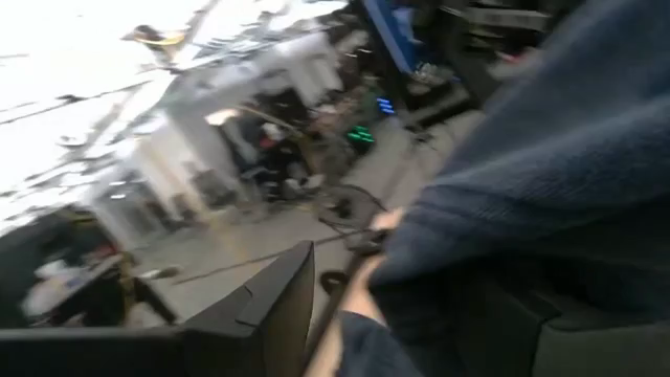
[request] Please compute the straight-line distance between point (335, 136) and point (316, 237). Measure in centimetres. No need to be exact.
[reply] 222 cm
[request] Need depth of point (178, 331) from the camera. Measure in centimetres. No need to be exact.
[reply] 4 cm
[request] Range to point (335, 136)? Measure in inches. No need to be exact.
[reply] 209 in
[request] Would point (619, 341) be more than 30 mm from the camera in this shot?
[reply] yes
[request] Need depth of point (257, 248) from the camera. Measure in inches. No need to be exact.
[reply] 167 in
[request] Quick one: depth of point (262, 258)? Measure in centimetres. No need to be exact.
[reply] 386 cm
